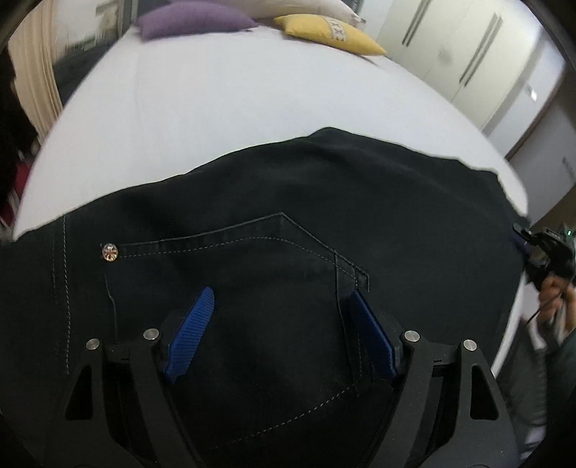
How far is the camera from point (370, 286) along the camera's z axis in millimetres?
128

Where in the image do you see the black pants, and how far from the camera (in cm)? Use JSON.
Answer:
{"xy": [306, 223], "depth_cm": 14.3}

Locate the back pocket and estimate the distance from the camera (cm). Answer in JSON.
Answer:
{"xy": [251, 295], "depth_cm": 11.5}

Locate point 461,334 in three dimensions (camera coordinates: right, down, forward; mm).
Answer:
(130, 72, 116)

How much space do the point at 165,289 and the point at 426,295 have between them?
164 mm

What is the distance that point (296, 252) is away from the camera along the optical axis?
0.132 meters

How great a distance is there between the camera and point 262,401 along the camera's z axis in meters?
0.086

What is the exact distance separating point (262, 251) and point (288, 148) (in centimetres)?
9.0

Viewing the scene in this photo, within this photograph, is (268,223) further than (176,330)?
Yes

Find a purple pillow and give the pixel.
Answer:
(194, 19)

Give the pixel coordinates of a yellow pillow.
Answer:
(327, 32)

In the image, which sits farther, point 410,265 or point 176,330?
point 410,265

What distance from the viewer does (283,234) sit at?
0.447 feet

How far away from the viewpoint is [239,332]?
4.05 inches

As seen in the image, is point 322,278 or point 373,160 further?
point 373,160

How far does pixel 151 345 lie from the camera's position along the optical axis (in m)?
0.060

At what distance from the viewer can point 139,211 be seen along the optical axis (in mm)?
122

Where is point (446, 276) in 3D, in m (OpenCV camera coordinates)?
(0.125, 0.031, 0.139)

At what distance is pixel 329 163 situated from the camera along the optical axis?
0.561 feet

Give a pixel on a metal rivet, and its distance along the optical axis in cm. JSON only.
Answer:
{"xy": [109, 252], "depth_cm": 10.7}

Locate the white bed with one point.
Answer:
[223, 107]

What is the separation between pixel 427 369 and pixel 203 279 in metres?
0.112

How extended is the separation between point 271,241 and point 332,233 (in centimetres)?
4.1
